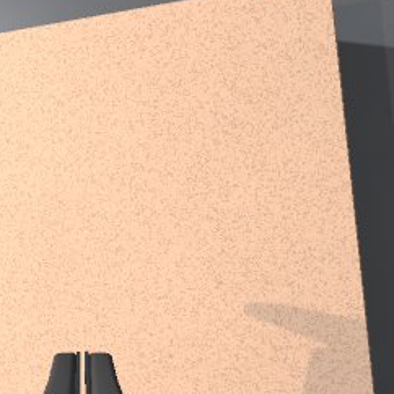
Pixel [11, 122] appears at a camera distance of 8 in.
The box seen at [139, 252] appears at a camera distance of 7 in.
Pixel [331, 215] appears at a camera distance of 8 in.
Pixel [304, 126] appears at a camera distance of 8 in.
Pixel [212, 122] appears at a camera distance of 8 in.
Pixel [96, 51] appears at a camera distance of 8 in.
